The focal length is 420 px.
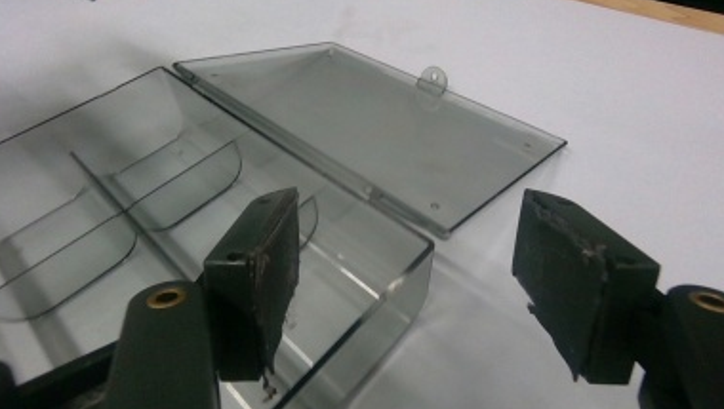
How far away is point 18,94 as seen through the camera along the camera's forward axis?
0.30 meters

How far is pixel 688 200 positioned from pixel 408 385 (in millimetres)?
163

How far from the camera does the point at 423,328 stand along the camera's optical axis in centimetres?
16.4

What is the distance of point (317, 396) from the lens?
12.3 centimetres

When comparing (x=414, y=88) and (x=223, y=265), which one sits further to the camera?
(x=414, y=88)

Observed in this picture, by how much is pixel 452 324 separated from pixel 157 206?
14.1 centimetres

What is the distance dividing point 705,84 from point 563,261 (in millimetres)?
266

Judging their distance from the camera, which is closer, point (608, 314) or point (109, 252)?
point (608, 314)

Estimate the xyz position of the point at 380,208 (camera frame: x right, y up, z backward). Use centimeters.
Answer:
(0.6, -0.1, -14.4)

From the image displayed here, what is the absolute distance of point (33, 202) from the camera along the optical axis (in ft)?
0.73

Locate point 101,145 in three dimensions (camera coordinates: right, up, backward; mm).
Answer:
(-137, 31, -218)

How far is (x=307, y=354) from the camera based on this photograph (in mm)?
158

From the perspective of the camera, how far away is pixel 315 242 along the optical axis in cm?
18.9

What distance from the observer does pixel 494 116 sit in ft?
0.81

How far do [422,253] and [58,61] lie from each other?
346 millimetres

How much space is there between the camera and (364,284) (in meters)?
0.18

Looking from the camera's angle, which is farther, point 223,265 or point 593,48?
point 593,48

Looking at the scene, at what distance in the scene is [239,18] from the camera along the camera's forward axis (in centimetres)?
35.6

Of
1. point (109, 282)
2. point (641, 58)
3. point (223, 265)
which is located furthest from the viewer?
point (641, 58)

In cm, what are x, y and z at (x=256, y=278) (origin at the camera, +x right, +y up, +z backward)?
(-1.8, -1.2, -7.0)

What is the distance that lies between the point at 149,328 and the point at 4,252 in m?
0.20

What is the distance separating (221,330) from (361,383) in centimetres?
9.3

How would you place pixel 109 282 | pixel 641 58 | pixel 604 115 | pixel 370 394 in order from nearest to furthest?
pixel 370 394 < pixel 109 282 < pixel 604 115 < pixel 641 58
